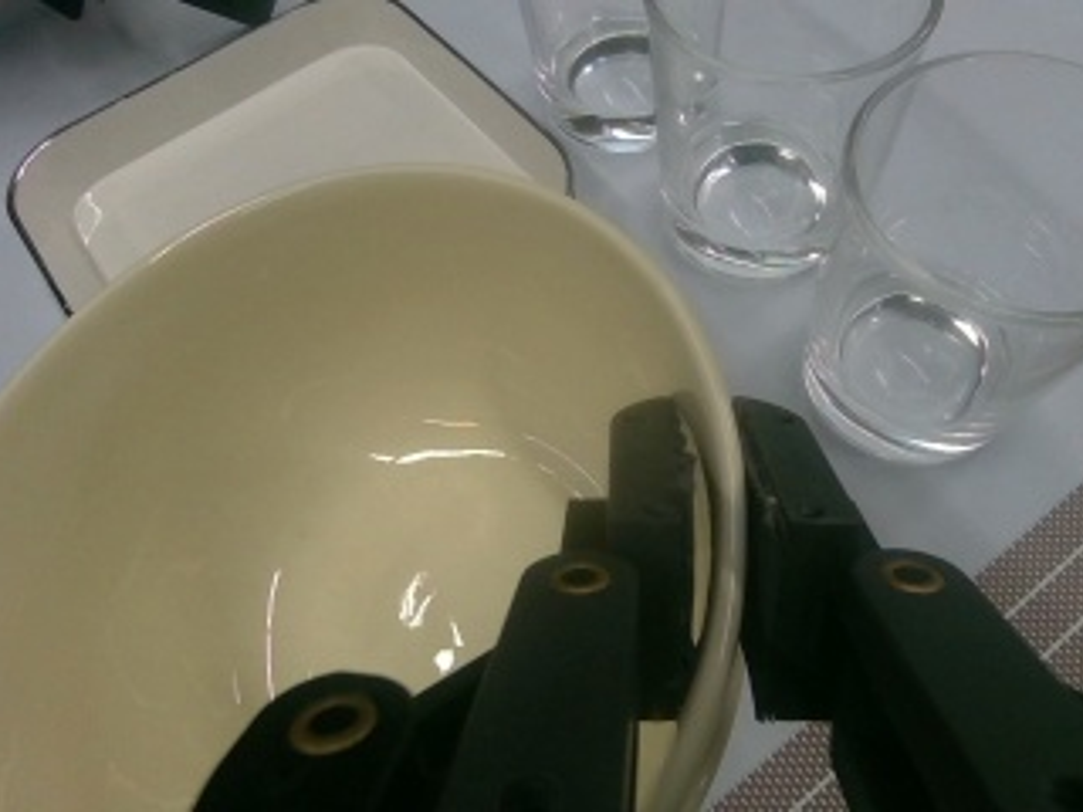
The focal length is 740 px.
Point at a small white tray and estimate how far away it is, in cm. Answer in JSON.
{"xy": [340, 93], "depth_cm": 27.9}
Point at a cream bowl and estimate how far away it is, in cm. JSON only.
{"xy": [241, 509], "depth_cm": 13.4}
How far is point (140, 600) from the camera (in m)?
0.12
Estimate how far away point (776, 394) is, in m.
0.22
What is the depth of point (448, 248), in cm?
11.2
